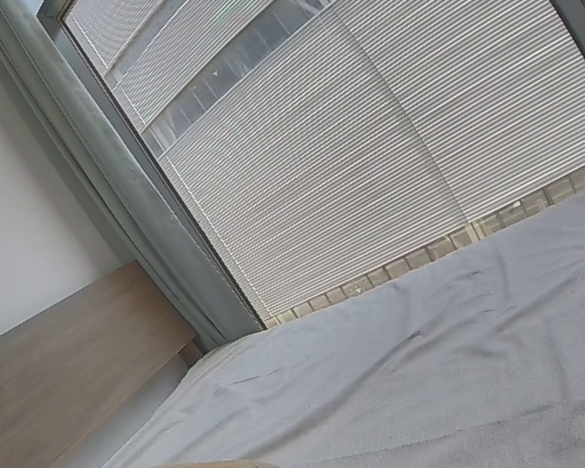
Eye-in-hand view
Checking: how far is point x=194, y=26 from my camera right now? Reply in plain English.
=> The depth is 1.26 metres.
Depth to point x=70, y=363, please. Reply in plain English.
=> Looks like 1.01 metres.
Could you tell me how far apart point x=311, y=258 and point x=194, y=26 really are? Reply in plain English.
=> The distance is about 0.92 metres.
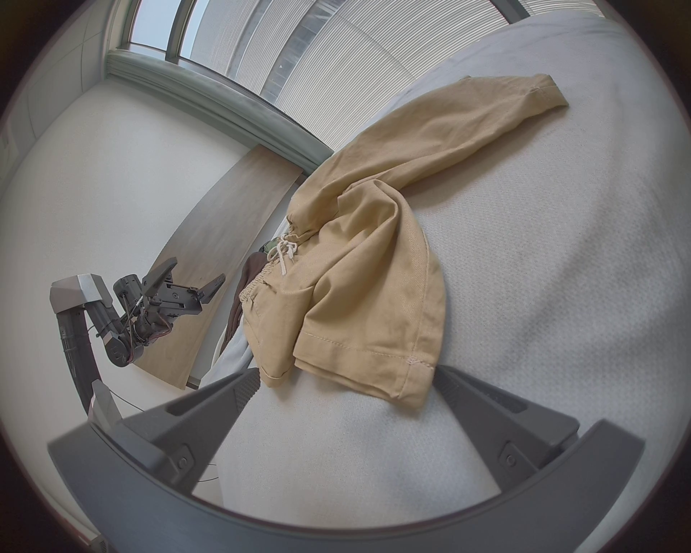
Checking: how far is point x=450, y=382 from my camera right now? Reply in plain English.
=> The depth is 0.06 metres.
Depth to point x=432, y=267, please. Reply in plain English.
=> Looks like 0.09 metres.
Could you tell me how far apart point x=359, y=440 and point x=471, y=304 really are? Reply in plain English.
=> The distance is about 0.09 metres.
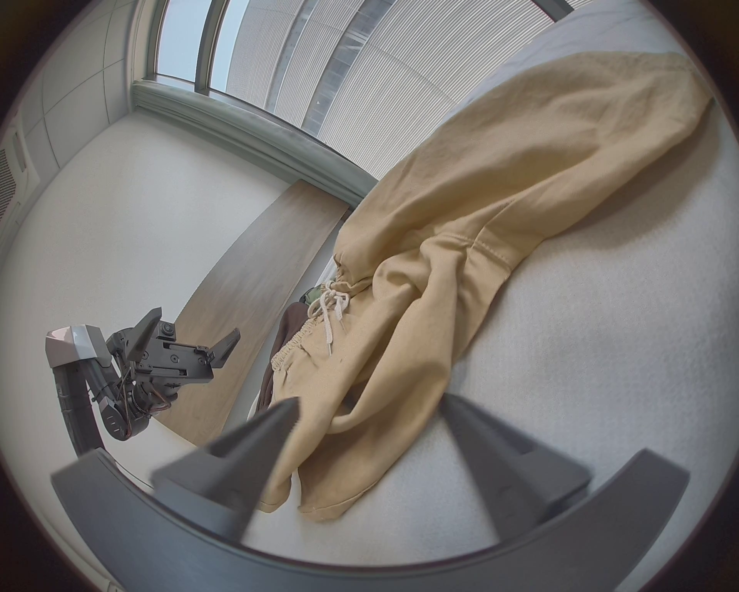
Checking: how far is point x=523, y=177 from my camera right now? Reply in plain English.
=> The depth is 0.08 metres.
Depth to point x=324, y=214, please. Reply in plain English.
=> Looks like 1.15 metres.
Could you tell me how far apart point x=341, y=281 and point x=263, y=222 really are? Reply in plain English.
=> The distance is about 0.94 metres.
